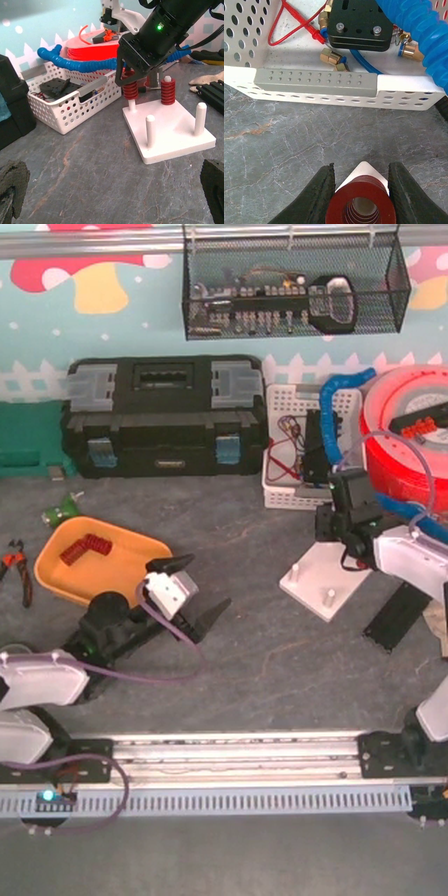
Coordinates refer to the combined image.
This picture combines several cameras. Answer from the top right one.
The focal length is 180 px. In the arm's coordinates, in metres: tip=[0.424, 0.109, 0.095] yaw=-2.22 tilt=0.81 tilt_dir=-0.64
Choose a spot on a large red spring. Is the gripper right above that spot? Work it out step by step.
Large red spring: pixel (360, 207)
Going straight down, the gripper lands at: (357, 173)
Gap right in the image: about 0.001 m
Gap up in the image: about -0.018 m
Image right, in the arm's axes = (cos(yaw), sin(yaw)) = (cos(-2.22), sin(-2.22)) = (-0.605, -0.797)
Image up, in the arm's axes = (-sin(yaw), cos(yaw)) = (0.797, -0.605)
Move = gap right * image right + gap up * image up = 0.001 * (-0.605, -0.797) + (-0.018) * (0.797, -0.605) = (-0.015, 0.010) m
Target = tip + move = (0.424, 0.109) + (-0.015, 0.010) = (0.409, 0.119) m
Distance to move = sqrt((-0.015)^2 + 0.010^2) = 0.018 m
Lined up (within 0.02 m)? 0.018 < 0.02, so yes
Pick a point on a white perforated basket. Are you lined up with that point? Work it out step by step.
White perforated basket: pixel (315, 84)
Going straight down, the gripper lands at: (357, 173)
Gap right in the image: about -0.026 m
Gap up in the image: about 0.052 m
Image right, in the arm's axes = (cos(yaw), sin(yaw)) = (cos(-2.22), sin(-2.22)) = (-0.605, -0.797)
Image up, in the arm's axes = (-sin(yaw), cos(yaw)) = (0.797, -0.605)
Move = gap right * image right + gap up * image up = -0.026 * (-0.605, -0.797) + 0.052 * (0.797, -0.605) = (0.057, -0.011) m
Target = tip + move = (0.424, 0.109) + (0.057, -0.011) = (0.481, 0.098) m
Distance to move = sqrt(0.057^2 + (-0.011)^2) = 0.058 m
Lined up (within 0.02 m)? 0.058 >= 0.02, so no
